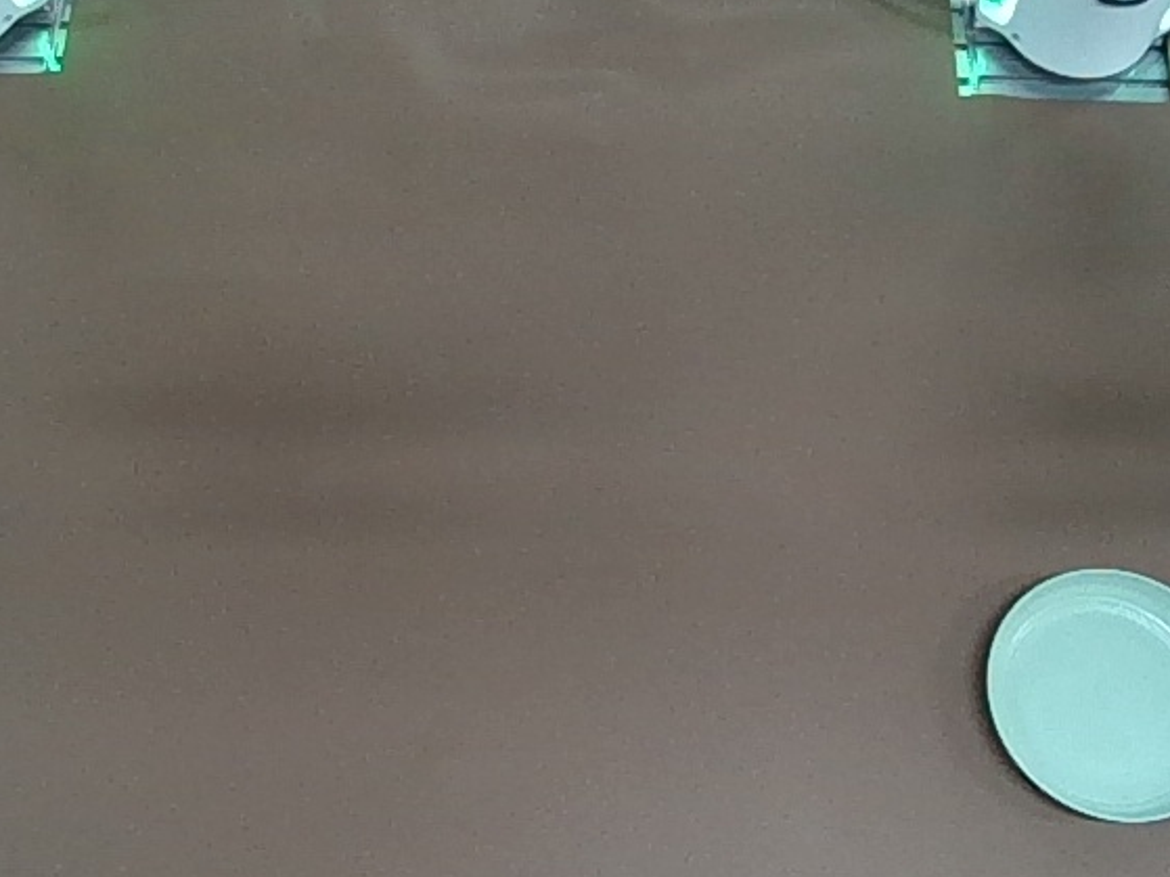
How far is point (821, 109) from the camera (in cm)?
123.5
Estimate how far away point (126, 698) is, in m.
1.070
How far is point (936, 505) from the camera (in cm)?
112.2
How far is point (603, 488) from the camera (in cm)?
112.4
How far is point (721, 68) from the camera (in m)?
1.250
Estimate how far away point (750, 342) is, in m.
1.168
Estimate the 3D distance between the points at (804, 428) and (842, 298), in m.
0.131
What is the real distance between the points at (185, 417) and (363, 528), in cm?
18.1
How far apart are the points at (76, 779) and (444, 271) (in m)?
0.520
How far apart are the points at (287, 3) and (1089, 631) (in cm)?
89.9
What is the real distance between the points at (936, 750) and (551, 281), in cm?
50.4
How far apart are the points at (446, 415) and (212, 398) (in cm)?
19.8
